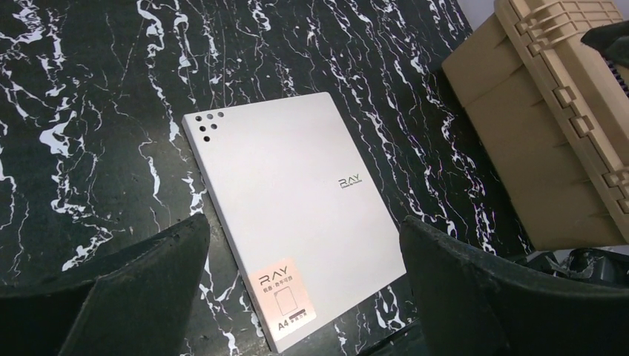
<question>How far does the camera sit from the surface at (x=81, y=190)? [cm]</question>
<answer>35.0 centimetres</answer>
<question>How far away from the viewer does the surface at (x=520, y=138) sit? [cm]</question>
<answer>55.2 centimetres</answer>
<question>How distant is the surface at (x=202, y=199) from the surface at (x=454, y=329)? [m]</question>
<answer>0.350 metres</answer>
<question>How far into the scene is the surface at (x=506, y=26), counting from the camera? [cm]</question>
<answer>51.0 centimetres</answer>
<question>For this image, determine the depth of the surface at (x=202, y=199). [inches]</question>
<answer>15.6 inches</answer>
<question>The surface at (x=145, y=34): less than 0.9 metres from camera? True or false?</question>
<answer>true</answer>
